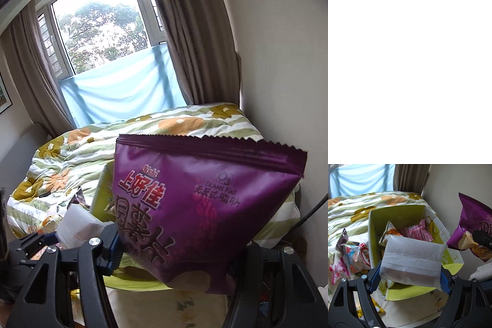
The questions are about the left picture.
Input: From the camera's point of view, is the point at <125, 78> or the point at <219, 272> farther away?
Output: The point at <125, 78>
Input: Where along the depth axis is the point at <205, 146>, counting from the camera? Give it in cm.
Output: 6.7 cm
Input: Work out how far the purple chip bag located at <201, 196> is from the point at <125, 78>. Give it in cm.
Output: 158.0 cm
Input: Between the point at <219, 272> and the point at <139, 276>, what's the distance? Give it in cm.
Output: 28.7 cm
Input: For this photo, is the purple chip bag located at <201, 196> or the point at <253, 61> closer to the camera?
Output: The purple chip bag located at <201, 196>
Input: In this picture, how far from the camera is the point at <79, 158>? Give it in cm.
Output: 107.3 cm
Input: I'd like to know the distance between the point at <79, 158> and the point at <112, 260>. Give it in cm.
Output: 118.4 cm
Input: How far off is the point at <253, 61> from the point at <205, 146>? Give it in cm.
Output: 116.0 cm
